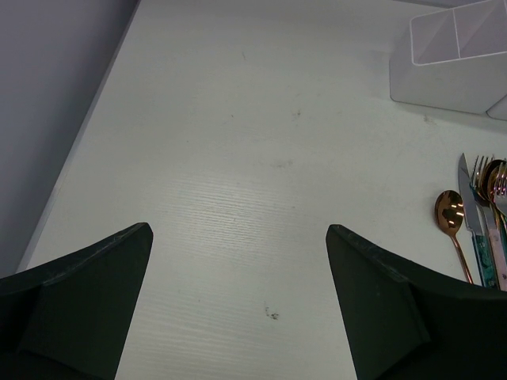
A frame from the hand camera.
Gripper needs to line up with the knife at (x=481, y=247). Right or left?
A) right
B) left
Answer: A
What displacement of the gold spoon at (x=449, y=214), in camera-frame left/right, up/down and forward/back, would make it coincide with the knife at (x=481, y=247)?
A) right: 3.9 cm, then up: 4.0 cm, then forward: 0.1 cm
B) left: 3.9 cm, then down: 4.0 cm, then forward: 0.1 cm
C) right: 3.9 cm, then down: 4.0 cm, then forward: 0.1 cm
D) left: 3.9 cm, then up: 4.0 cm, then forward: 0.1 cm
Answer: C
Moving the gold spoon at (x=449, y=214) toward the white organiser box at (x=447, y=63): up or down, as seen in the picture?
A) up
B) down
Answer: A
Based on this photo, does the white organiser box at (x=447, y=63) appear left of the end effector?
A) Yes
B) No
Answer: B
